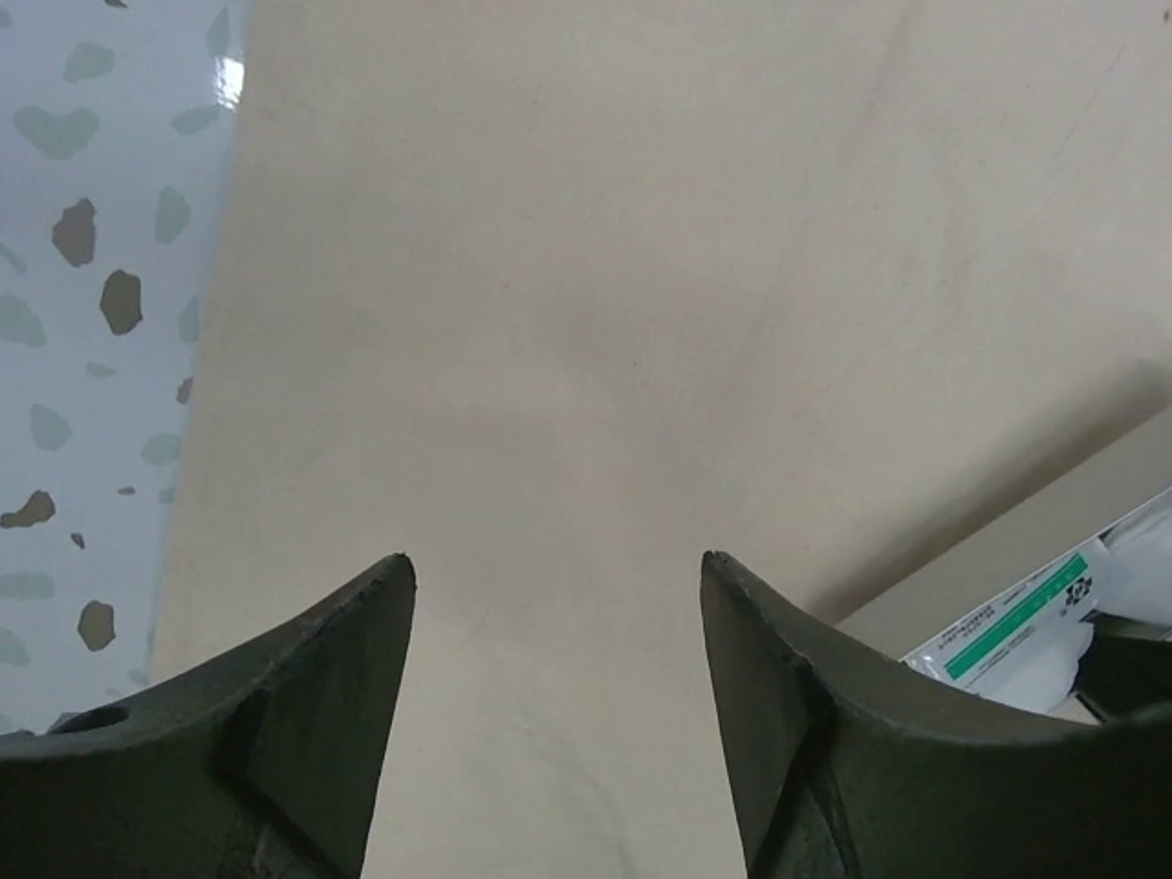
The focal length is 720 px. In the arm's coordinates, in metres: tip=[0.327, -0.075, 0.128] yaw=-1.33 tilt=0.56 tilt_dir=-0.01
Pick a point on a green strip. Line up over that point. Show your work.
Green strip: pixel (1075, 566)
Where the gripper would land: (520, 417)
Error right in the image ≈ 0.224 m
Error up in the image ≈ -0.065 m
Image right, in the arm's axes = (cos(yaw), sin(yaw)) = (cos(-1.33), sin(-1.33)) = (0.238, -0.971)
Image up, in the arm's axes = (-sin(yaw), cos(yaw)) = (0.971, 0.238)
Move = error right * image right + error up * image up = 0.224 * (0.238, -0.971) + (-0.065) * (0.971, 0.238) = (-0.010, -0.233) m
Goal = tip + move = (0.327, -0.075) + (-0.010, -0.233) = (0.317, -0.308) m
Distance to move = sqrt((-0.010)^2 + (-0.233)^2) = 0.233 m
Already lined up (within 0.02 m)? 0.233 >= 0.02, so no
